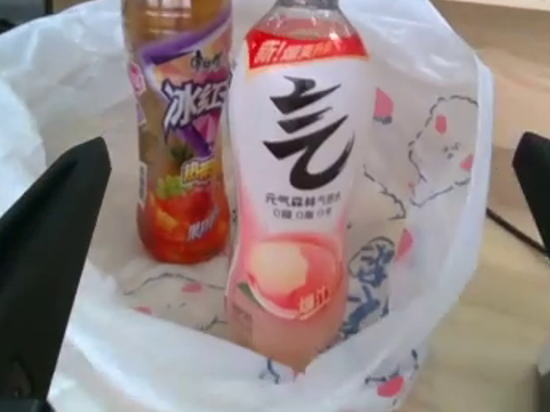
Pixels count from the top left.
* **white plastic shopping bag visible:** Yes.
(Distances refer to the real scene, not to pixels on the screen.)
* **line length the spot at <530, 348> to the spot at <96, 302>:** 25.4 cm.
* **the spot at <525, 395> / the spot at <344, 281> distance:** 11.9 cm.
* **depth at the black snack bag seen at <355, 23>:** Not in frame.
